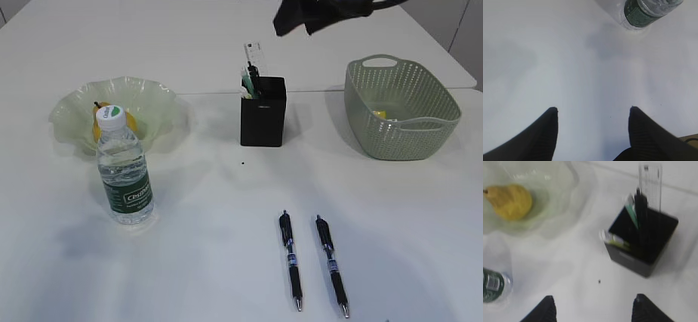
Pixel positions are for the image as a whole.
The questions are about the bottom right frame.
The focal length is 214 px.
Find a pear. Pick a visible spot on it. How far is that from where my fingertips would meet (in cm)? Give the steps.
Where the fingertips would meet: at (592, 301), depth: about 12.1 cm
Pear: at (508, 201), depth: about 39.6 cm
Forward = object depth - fingertip depth = 39.6 - 12.1 = 27.5 cm
Right of the fingertips: about -15.5 cm
Down from the fingertips: about -12.6 cm
Total distance = sqrt(forward^2 + right^2 + down^2) = sqrt(27.5^2 + (-15.5)^2 + (-12.6)^2) = 34.0 cm
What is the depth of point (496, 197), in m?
0.38
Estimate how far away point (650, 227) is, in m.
0.29
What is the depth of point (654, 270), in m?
0.36
